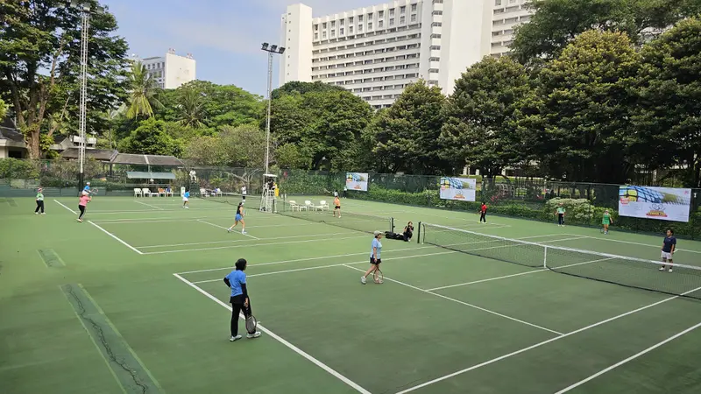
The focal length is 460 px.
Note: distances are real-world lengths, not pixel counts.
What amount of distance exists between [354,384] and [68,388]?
4452 mm

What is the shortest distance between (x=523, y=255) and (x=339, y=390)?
15.1 m

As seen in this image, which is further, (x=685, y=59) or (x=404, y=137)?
(x=404, y=137)

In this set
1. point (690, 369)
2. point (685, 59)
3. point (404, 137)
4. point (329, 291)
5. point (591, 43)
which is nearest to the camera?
point (690, 369)

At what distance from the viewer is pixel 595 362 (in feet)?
29.6

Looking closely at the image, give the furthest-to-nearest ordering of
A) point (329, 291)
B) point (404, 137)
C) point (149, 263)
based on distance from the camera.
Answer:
point (404, 137) → point (149, 263) → point (329, 291)

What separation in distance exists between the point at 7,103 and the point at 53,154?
7.35 meters

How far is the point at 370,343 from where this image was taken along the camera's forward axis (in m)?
9.48

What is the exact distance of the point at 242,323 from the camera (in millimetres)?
10516

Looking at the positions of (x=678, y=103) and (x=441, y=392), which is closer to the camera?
(x=441, y=392)

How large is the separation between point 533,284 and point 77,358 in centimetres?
1308

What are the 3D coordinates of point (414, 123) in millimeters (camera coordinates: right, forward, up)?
(7352, 52688, 8452)

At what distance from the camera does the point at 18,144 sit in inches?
2117

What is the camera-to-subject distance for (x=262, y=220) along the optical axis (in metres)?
30.2

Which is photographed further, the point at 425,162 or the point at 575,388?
the point at 425,162

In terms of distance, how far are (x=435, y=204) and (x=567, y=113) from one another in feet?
48.5

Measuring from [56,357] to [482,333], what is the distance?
27.9 feet

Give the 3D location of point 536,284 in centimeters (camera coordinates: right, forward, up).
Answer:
(621, 1540, -291)

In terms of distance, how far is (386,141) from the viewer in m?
55.4

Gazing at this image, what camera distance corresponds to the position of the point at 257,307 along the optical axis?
38.4 feet

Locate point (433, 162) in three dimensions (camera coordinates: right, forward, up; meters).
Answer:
(9.60, 53.53, 4.01)

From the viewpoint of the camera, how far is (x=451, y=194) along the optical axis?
45062mm

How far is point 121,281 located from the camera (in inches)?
540
